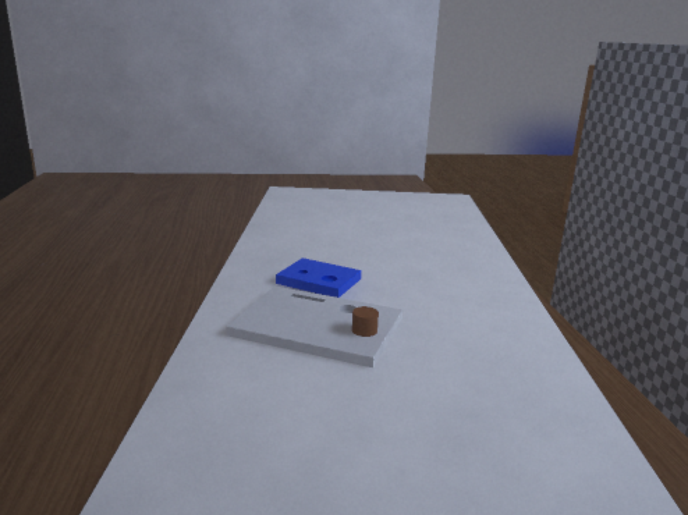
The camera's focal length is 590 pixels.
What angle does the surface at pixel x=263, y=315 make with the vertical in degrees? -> About 90°.
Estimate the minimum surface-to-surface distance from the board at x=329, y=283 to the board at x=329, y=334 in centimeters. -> About 1.5 centimeters.
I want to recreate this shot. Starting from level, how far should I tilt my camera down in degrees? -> About 21°.
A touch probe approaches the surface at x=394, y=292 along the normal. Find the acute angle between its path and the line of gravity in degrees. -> About 0°.
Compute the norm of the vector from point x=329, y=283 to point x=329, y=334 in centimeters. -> About 9.6 centimeters.
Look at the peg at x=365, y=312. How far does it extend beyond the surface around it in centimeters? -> About 1.6 centimeters.
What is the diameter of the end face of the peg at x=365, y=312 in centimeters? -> About 2.0 centimeters.
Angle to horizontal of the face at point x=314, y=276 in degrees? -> About 2°.
